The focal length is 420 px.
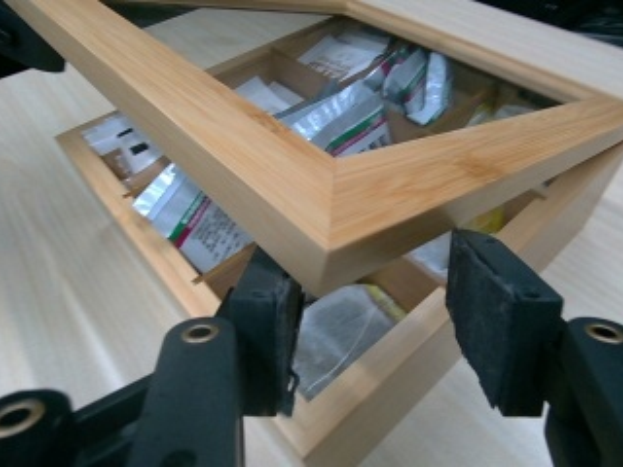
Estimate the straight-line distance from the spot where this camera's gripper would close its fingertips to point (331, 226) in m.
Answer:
0.037

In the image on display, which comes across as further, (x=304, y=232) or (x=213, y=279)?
(x=213, y=279)

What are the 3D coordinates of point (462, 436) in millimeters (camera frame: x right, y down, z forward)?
(70, 95, 191)

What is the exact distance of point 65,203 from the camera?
32.6cm

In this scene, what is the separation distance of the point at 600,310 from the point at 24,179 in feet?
1.374

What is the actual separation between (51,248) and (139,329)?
102 mm

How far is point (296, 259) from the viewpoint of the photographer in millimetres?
80

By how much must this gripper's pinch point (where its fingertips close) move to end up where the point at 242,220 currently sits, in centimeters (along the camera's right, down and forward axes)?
(-3.0, -1.1, -2.0)

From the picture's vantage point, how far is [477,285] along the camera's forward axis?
0.081 metres

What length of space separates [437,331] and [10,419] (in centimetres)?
12.7

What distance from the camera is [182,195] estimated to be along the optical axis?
19.3cm

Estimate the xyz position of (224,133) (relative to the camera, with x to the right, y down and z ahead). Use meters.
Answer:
(-0.020, -0.023, 0.099)

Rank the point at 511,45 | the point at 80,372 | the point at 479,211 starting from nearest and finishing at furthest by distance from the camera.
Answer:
1. the point at 479,211
2. the point at 80,372
3. the point at 511,45

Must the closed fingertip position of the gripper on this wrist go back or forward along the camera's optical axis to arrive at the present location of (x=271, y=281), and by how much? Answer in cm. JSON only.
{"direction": "back", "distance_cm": 3.3}

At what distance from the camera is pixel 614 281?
0.237 metres

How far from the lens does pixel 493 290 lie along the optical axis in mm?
75

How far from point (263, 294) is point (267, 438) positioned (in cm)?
15.5

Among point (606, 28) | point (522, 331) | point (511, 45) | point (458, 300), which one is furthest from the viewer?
point (606, 28)

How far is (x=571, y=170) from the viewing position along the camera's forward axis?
0.637ft

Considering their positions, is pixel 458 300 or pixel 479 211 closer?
pixel 458 300

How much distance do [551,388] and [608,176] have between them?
205mm

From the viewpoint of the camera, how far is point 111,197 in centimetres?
21.2

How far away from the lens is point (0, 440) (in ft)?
0.175

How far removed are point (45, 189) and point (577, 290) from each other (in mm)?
380

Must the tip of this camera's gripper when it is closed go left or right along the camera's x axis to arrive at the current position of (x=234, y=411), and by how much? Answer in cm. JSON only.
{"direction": "left", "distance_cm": 2.6}

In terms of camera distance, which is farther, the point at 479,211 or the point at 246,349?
the point at 479,211

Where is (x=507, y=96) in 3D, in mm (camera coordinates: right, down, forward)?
(117, -82, 245)
